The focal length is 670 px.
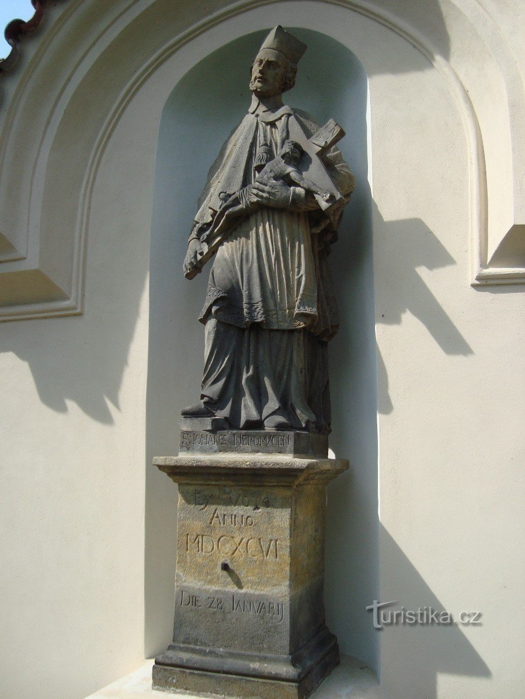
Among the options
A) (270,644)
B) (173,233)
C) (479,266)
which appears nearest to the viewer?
(270,644)

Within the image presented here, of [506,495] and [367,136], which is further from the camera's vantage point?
[367,136]

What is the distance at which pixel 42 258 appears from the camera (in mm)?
4969

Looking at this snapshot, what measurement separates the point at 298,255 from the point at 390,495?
1.55 meters

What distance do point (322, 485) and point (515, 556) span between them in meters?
1.18

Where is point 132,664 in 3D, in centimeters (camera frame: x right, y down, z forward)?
(-85, 206, 437)

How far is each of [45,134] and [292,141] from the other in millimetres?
2112

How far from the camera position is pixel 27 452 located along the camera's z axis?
193 inches

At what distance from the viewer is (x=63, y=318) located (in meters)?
5.02

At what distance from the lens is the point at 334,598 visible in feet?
14.5

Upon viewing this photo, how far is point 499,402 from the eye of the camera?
4.04m

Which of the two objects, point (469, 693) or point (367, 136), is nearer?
point (469, 693)

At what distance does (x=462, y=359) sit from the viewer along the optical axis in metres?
4.13

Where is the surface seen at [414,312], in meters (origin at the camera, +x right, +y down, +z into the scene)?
(0.97, -0.24, 4.25)

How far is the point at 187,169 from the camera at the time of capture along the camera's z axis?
5.27m

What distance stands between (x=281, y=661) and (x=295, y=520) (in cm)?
70

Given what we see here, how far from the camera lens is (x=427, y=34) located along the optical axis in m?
4.73

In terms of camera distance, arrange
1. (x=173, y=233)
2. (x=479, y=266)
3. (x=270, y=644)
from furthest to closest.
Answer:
(x=173, y=233)
(x=479, y=266)
(x=270, y=644)

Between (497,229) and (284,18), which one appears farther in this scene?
(284,18)

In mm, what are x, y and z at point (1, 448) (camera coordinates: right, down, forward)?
(-1950, 744, 4980)

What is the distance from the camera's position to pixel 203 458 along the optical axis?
3650 mm

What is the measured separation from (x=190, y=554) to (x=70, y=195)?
2.98m

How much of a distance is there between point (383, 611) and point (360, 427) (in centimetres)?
116
